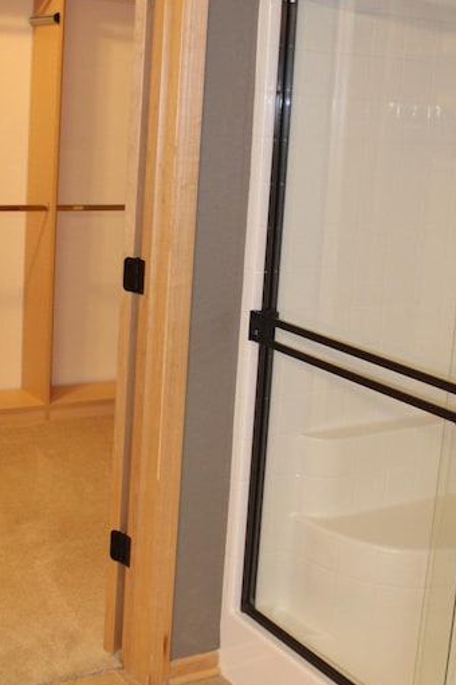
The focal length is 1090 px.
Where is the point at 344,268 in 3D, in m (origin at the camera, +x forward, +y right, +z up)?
(2.65, 0.28, 0.18)

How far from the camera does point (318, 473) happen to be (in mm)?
2794

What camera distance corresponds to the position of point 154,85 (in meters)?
2.56

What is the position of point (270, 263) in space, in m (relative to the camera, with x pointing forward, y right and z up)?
(2.71, 0.10, 0.20)

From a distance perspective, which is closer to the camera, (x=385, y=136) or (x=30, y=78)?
(x=385, y=136)

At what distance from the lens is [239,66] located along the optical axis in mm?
2570

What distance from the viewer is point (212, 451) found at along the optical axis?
2.77m

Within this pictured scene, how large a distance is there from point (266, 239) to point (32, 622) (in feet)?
4.20

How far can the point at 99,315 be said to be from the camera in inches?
201

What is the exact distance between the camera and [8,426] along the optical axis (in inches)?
186

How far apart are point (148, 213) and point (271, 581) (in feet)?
3.25

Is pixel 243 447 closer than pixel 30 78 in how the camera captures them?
Yes

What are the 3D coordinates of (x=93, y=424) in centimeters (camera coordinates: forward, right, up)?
(483, -59, -36)

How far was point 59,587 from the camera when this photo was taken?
130 inches

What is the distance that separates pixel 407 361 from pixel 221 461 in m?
0.61

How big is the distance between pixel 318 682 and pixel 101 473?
71.5 inches

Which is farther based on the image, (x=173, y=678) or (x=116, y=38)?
(x=116, y=38)

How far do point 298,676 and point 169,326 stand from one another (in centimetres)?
88

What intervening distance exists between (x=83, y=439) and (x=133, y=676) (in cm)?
186

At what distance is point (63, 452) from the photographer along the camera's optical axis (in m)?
4.45

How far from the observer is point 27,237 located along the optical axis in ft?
15.8
